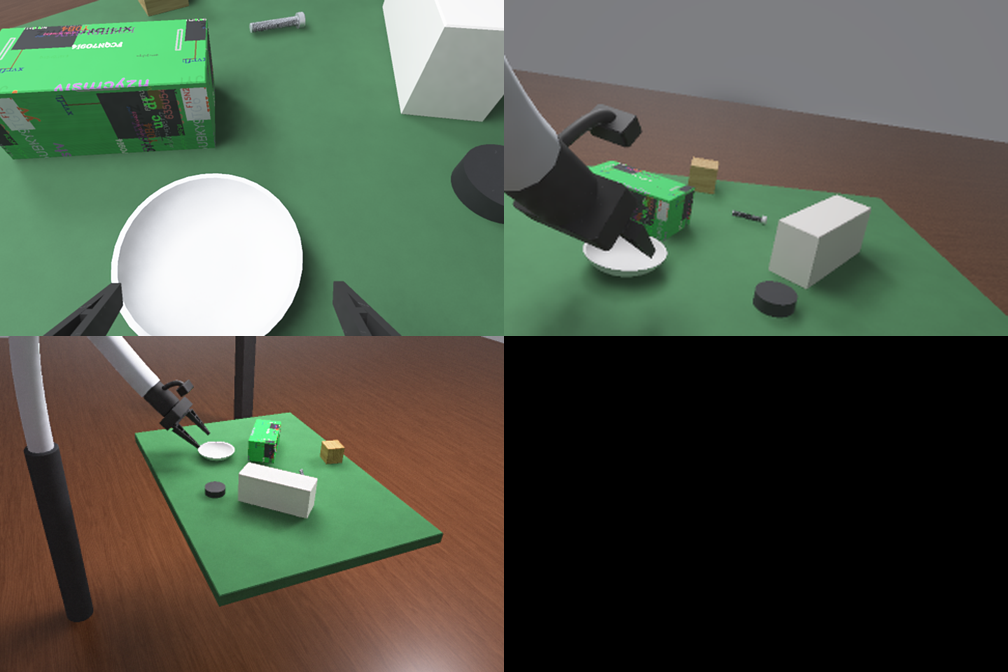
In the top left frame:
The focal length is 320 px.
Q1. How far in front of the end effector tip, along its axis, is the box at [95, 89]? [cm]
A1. 8.1 cm

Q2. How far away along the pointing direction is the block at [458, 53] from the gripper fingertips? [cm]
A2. 10.9 cm

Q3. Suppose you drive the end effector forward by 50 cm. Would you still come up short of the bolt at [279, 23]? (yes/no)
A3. no

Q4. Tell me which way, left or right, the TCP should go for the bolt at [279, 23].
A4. right

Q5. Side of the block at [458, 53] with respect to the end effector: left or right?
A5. right

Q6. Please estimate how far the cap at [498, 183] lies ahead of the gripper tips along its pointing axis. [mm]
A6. 78 mm

